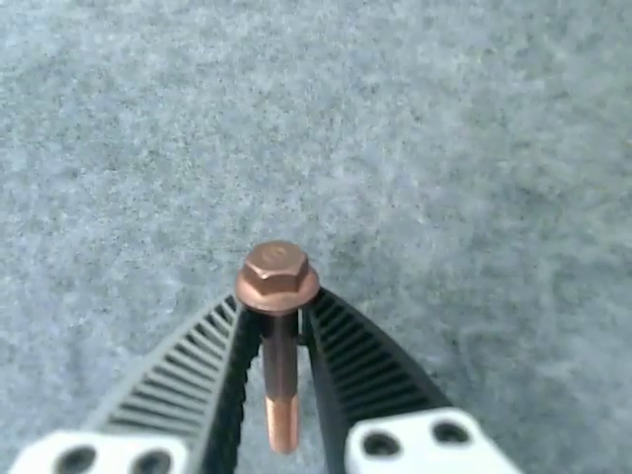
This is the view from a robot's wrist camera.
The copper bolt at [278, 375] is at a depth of 12cm.
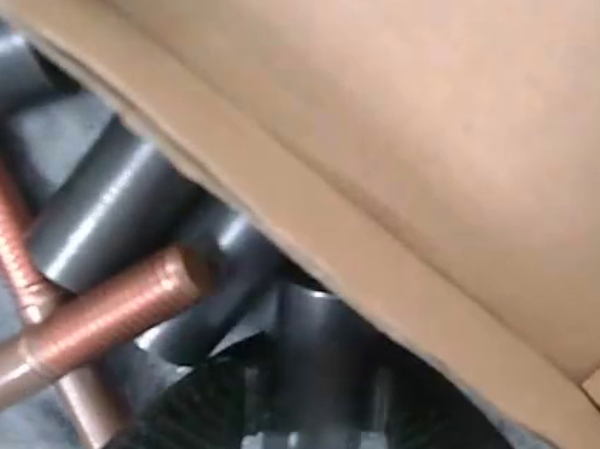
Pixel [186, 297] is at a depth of 11cm.
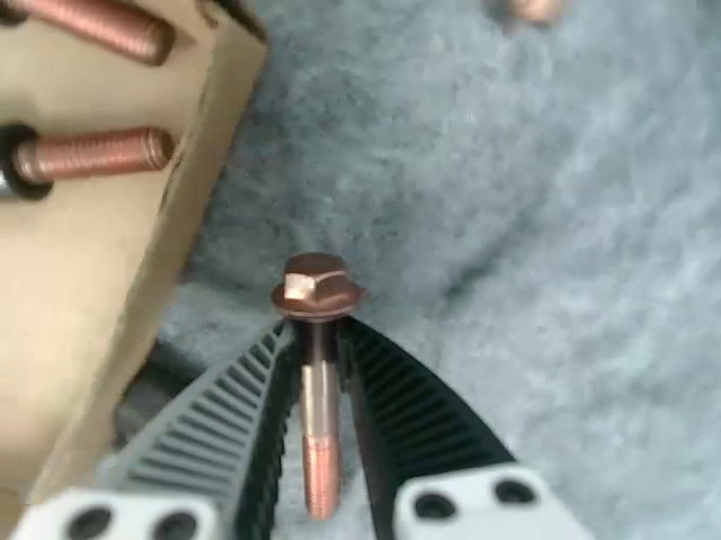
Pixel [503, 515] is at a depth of 7cm.
